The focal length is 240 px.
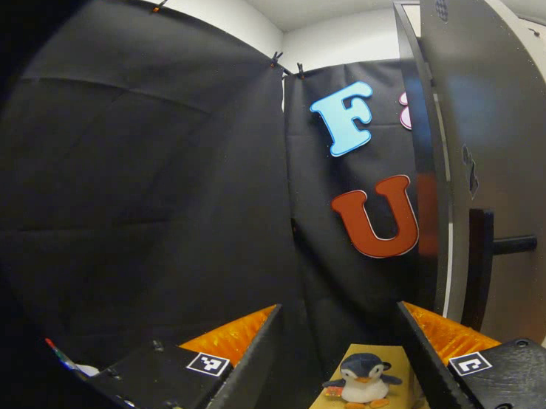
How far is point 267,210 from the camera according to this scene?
34.93 inches

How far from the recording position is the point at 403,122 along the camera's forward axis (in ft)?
2.549

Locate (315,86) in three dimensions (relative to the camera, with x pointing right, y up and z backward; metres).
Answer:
(0.157, 0.617, -0.966)

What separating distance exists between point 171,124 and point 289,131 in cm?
53.2

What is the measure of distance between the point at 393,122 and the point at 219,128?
647 millimetres

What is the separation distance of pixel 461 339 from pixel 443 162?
273 millimetres

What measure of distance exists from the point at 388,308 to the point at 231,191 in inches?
32.21

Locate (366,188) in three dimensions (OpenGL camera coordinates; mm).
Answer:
(352, 70, -861)

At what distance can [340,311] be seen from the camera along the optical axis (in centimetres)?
93.7

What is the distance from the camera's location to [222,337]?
106 mm

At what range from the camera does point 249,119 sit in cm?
83.1

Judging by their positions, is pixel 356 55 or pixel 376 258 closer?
pixel 376 258

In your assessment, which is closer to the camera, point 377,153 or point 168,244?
point 168,244

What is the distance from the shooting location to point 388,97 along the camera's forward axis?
79.9 cm

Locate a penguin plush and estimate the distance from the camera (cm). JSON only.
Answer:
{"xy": [362, 382], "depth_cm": 38.6}

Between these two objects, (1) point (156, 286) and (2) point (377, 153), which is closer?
(1) point (156, 286)

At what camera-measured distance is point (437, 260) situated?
0.267m

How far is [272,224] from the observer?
2.935ft
